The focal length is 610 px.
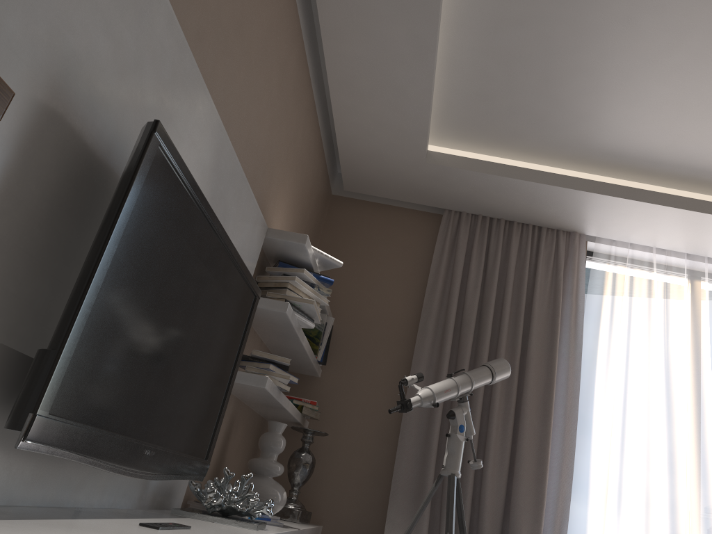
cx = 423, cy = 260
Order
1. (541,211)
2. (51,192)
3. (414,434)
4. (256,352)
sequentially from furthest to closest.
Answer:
(541,211) → (414,434) → (256,352) → (51,192)

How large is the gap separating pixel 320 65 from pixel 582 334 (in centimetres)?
228

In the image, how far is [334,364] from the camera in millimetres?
3876

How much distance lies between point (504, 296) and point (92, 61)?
3020 millimetres

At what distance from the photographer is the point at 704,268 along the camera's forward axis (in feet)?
13.7

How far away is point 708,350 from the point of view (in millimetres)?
3930

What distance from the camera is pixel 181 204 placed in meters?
1.51

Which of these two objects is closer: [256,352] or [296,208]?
[256,352]

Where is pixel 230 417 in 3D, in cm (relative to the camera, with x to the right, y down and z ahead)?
(-91, 74, 288)

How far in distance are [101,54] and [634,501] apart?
139 inches

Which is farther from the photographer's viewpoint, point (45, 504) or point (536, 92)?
point (536, 92)

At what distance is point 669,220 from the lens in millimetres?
3838

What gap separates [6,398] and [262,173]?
5.32 ft

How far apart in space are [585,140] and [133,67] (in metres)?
2.67

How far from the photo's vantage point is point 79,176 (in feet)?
4.29

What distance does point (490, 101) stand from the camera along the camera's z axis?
3.38 meters

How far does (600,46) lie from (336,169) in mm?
2094

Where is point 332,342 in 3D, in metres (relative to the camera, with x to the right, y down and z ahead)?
(-0.59, 0.52, 3.93)

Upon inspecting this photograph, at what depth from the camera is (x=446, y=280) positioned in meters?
4.06

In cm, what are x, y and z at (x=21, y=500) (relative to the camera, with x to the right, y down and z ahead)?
(-86, 51, 131)

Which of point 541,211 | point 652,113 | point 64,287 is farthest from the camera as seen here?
point 541,211

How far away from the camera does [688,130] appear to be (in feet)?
10.8

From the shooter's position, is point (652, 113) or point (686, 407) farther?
point (686, 407)
